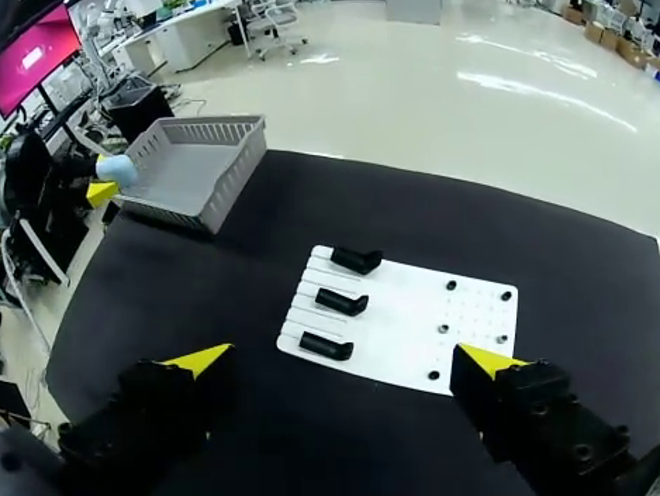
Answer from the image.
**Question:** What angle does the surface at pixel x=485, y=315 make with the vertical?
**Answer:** 90 degrees.

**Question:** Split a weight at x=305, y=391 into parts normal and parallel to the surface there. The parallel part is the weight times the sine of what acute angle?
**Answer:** 0 degrees.

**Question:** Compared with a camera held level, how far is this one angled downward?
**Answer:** 58 degrees.

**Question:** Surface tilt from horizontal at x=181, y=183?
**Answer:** 1 degree.

